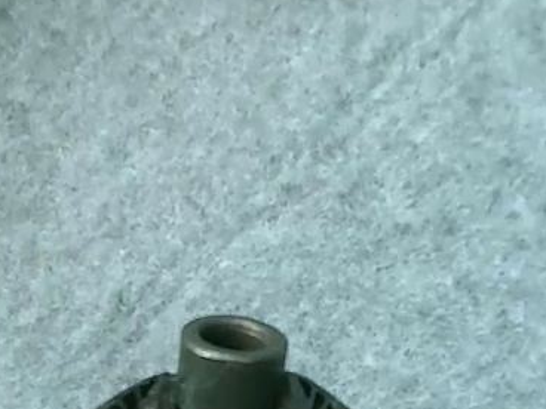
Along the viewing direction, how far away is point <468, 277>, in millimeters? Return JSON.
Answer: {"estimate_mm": 160}
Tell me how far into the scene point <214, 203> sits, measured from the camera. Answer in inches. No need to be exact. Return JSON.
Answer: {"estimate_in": 7}
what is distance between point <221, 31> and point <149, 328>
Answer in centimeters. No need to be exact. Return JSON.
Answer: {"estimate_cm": 8}
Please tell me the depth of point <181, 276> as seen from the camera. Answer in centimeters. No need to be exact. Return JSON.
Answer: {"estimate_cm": 17}
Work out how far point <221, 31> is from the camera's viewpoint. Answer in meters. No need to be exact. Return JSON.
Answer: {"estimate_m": 0.19}
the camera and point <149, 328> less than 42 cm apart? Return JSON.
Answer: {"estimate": true}
